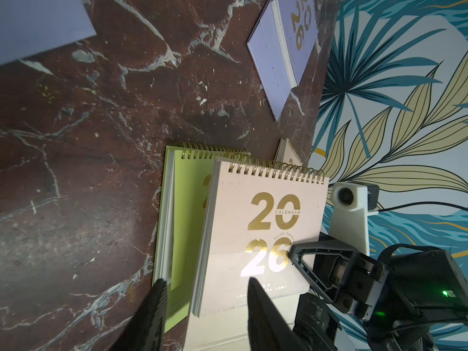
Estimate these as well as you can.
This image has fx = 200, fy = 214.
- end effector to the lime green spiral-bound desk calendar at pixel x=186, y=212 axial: 4.0 inches
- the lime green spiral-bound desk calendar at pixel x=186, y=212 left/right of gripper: Left
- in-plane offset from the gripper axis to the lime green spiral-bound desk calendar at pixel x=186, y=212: 0.8 inches left, then 1.4 inches down
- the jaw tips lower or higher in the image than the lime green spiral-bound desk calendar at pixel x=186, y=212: Lower
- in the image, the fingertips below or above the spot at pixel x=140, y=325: Above
